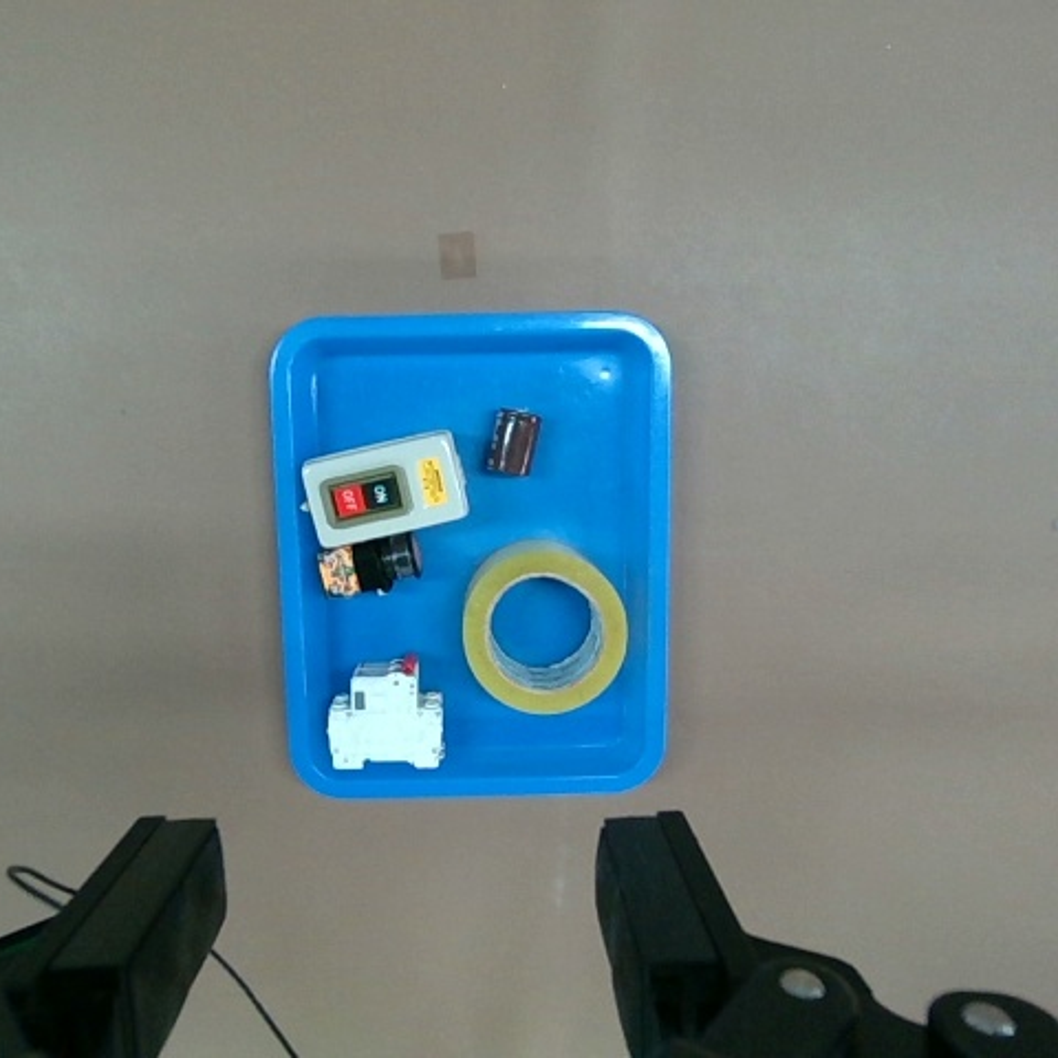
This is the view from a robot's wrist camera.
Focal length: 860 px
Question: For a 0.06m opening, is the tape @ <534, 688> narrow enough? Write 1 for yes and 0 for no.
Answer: 0

